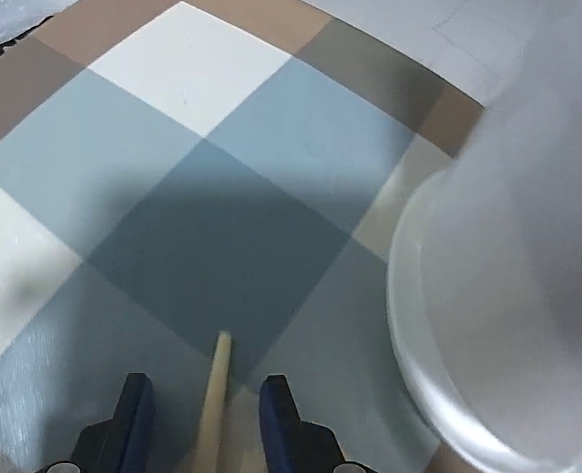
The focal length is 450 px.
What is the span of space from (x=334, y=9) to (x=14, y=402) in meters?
0.96

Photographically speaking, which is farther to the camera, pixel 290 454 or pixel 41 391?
pixel 41 391

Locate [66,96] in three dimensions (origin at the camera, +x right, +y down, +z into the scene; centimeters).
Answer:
(-8.6, -5.8, 15.5)

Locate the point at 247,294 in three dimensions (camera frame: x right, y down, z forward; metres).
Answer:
(-0.013, 0.018, 0.135)

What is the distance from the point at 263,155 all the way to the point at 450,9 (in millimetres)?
1079

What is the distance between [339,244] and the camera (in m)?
0.15

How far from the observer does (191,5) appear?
7.54 inches

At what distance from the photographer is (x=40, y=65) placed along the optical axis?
0.16 metres

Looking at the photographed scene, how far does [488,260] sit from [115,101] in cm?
14.1

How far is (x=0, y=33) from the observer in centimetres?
53.9

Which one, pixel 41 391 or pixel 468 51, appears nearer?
pixel 41 391

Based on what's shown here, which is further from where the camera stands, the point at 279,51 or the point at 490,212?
the point at 279,51

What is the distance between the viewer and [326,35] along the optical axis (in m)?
0.20

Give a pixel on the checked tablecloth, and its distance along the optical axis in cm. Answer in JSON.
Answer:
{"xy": [22, 233], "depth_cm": 12.8}

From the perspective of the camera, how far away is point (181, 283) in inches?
5.20

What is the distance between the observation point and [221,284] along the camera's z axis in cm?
13.5

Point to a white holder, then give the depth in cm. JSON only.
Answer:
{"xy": [559, 276], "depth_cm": 6.5}

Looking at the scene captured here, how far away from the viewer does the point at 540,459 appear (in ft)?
0.32

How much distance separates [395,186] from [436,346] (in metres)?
0.07
